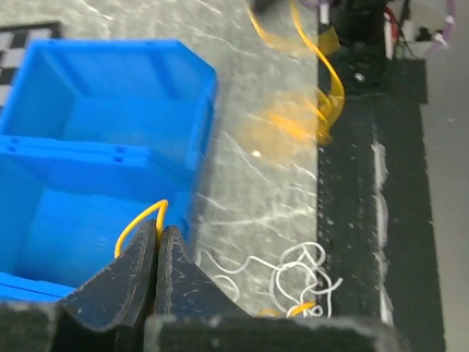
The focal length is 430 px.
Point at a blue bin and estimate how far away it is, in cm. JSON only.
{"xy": [87, 96], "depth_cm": 62.9}
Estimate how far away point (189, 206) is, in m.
0.478
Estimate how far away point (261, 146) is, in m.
0.535
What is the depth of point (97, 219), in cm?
54.8
